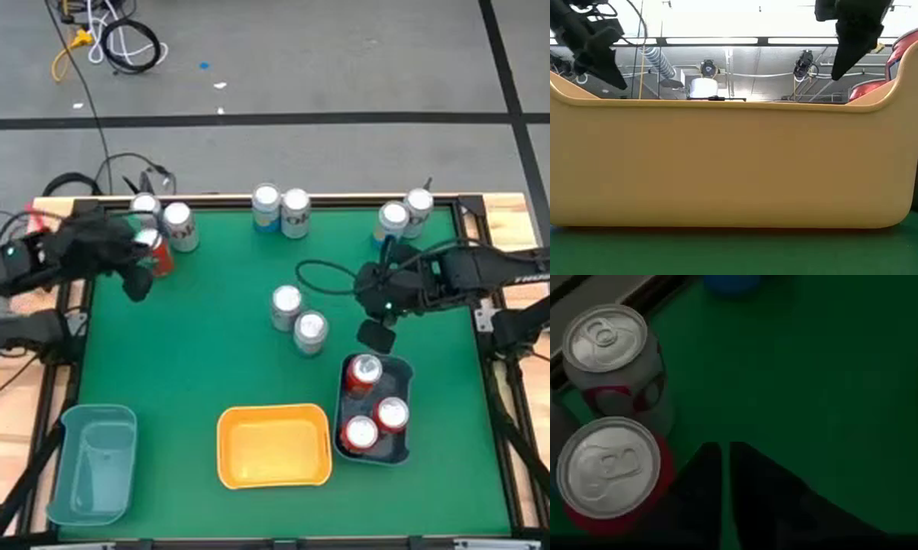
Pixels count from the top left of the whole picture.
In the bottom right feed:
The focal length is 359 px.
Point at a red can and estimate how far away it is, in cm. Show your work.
Position in the image: (607, 470)
Edges: (569, 516), (649, 432)
Span in pixels = sqrt((649 - 569)^2 + (516 - 432)^2) = 116 px
Physical span: about 5.9 cm
Distance from the camera = focal length * physical span / span in pixels = 359 * 5.9 / 116 = 18.3 cm
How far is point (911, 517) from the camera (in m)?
0.271
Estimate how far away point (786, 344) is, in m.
0.360
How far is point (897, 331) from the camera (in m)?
0.357
